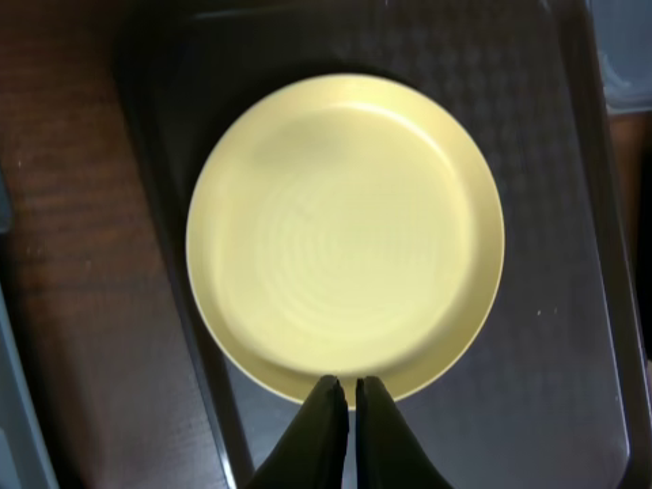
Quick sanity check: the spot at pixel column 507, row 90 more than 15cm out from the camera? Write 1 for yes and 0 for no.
1
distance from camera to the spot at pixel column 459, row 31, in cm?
About 28.2cm.
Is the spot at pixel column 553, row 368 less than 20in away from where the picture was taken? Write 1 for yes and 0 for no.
1
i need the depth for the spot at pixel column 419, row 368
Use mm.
About 268mm.
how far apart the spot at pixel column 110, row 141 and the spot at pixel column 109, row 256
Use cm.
About 5.9cm.
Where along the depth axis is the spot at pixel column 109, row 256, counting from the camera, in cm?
About 23.5cm.
